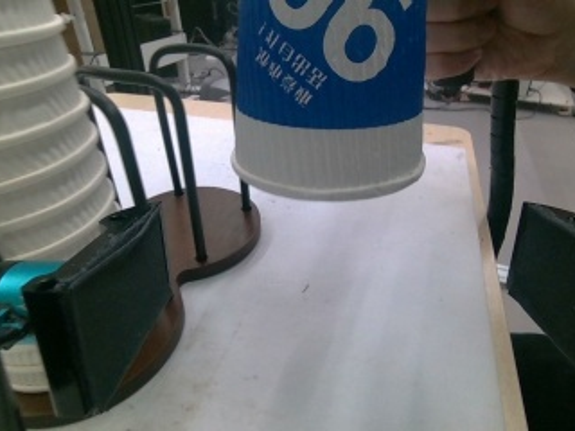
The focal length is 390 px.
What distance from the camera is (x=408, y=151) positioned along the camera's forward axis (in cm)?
12.9

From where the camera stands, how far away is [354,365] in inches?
8.06

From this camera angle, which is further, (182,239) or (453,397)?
(182,239)

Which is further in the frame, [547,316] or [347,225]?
[347,225]

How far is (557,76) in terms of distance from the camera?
0.23 meters

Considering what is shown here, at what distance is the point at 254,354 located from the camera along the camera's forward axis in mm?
212

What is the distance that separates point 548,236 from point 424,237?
218 mm

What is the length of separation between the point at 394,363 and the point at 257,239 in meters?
0.13

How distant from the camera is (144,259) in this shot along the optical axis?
8.5cm

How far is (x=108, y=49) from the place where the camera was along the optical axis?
125.1cm

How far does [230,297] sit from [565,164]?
2.06 metres

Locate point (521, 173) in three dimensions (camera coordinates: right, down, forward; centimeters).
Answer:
(106.1, -19.1, 171.1)

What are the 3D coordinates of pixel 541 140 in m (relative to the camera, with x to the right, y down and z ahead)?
(1.345, -0.395, 1.994)

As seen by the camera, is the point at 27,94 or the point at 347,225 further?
the point at 347,225

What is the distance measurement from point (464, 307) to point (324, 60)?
18.7cm

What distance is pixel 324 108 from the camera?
0.386 feet

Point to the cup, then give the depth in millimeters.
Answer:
(331, 88), 115 millimeters

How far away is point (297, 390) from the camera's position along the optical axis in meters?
0.19
